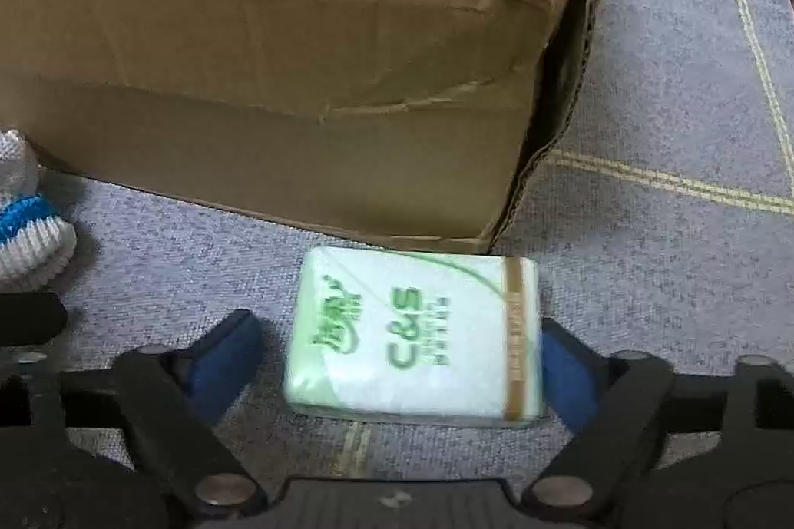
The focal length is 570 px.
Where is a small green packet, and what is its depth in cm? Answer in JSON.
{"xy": [396, 335], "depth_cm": 13.9}
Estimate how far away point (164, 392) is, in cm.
7.9
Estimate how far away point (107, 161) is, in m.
0.17
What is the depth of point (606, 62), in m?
0.23
